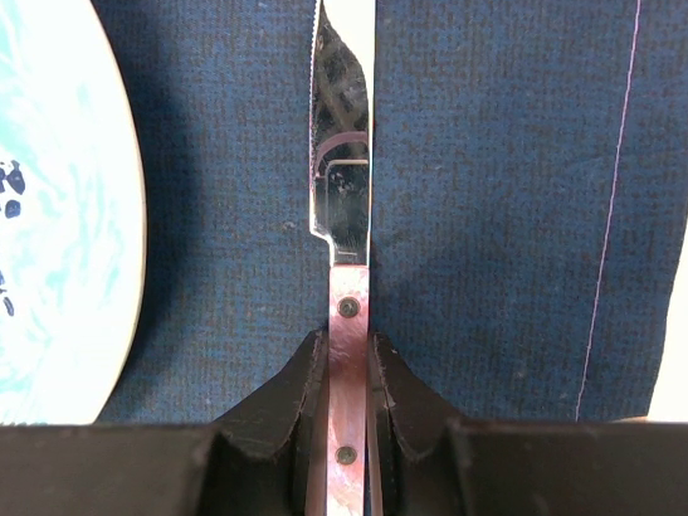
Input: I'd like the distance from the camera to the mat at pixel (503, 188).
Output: 0.135m
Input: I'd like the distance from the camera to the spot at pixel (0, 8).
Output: 0.136m
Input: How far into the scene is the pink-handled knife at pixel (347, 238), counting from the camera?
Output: 0.143m
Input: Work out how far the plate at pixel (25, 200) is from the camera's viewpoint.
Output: 0.148m
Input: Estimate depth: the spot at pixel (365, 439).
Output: 0.149m
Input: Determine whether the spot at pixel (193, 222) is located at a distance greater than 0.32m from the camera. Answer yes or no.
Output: no
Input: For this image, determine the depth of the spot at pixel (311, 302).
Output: 0.147m
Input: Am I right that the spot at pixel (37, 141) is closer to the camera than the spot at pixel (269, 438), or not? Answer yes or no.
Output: no
